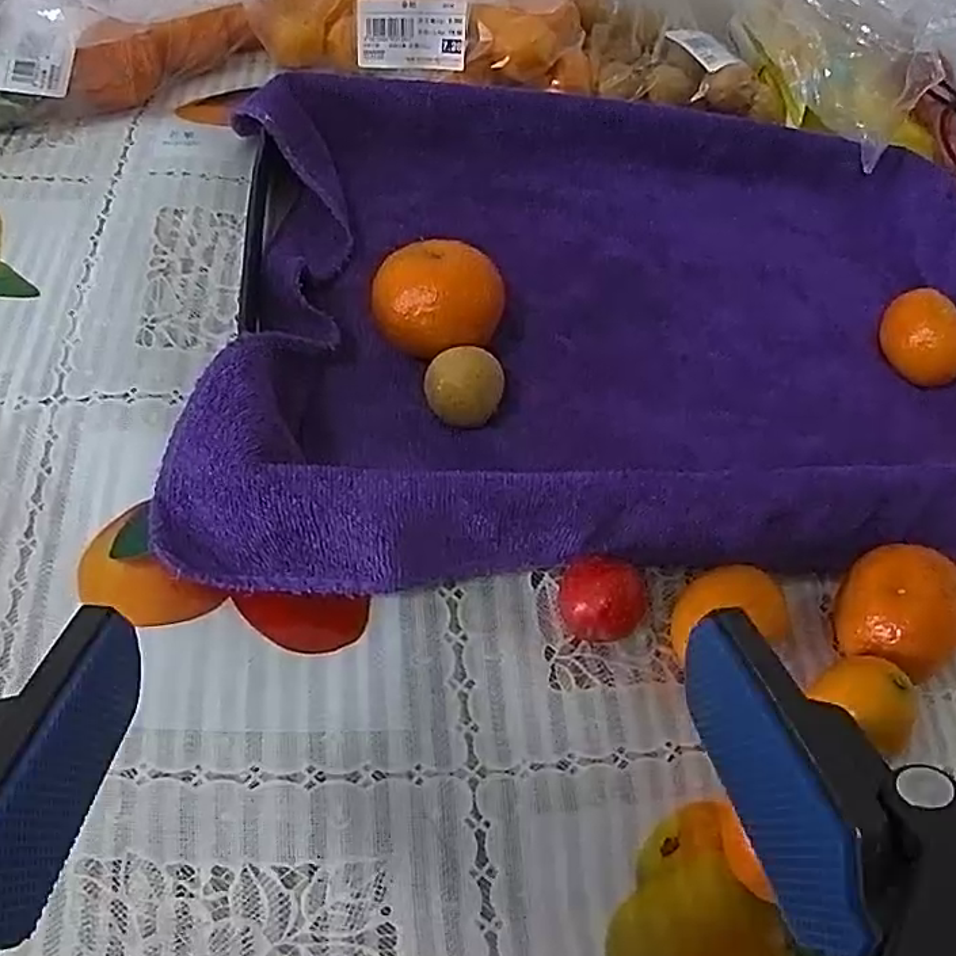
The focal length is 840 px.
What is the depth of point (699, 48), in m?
0.399
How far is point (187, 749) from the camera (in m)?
0.188
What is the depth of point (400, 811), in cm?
18.5
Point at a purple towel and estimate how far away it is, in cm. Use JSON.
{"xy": [703, 400], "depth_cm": 28.0}
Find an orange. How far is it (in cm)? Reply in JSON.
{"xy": [899, 602], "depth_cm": 20.1}
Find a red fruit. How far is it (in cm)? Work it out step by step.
Pixel: (598, 590)
Endpoints: (556, 598), (647, 598)
Size in pixels = 647 - 556 = 91 px
Real size ≈ 2.4 cm
Depth = focal length · real size / size in pixels = 840 · 2.4 / 91 = 22.2 cm
